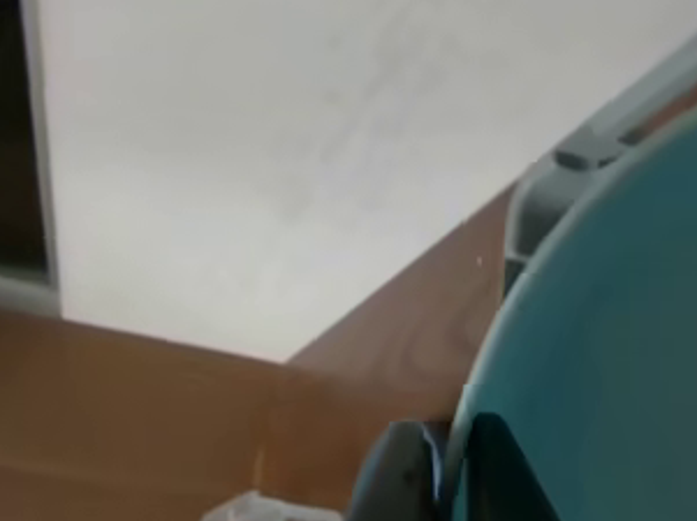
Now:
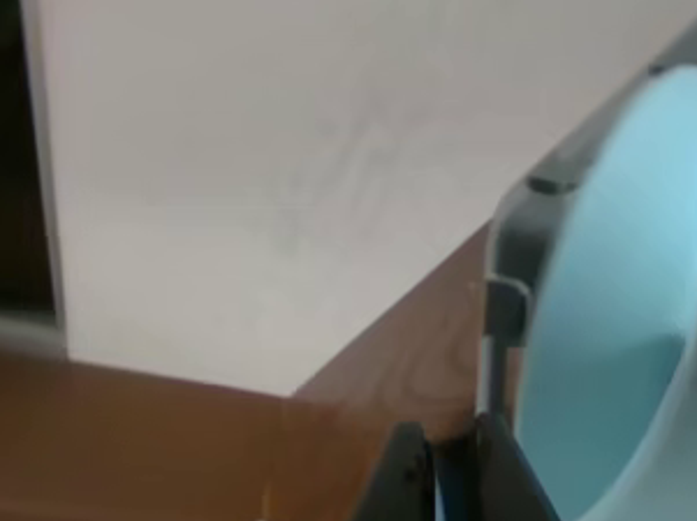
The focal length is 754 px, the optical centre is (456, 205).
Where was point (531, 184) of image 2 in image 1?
[558, 158]
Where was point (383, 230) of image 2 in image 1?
[388, 199]
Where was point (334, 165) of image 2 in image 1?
[341, 130]
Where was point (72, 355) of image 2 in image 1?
[66, 314]
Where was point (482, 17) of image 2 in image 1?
out of view
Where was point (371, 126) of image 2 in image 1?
[383, 90]
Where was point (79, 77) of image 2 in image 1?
[76, 27]
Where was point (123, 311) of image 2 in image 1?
[118, 272]
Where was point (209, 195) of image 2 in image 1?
[209, 157]
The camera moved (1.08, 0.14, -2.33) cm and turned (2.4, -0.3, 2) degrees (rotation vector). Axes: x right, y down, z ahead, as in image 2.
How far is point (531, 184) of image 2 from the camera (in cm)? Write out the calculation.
Same point in image 1: (558, 158)
Lens distortion: small
With the camera's turn undone = (558, 158) rotated by (-2.4, 0.3, -2) degrees = (561, 186)
Parallax in x = 561 - 531 = 30 px
Pixels from centre = 561 - 456 = 105 px
Depth = (focal length * move right - pixels from centre * move ahead) / parallax = (754 * 1.08 - 105 * (-2.33)) / 30 = (814.32 - (-244.65)) / 30 = 1058.97 / 30 = 35.3 cm
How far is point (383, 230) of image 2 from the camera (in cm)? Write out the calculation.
Same point in image 1: (388, 199)
Lens distortion: small
With the camera's turn undone = (388, 199) rotated by (-2.4, 0.3, -2) degrees = (392, 233)
Parallax in x = 392 - 383 = 9 px, too small to triangulate
Depth by eye: about 68.1 cm
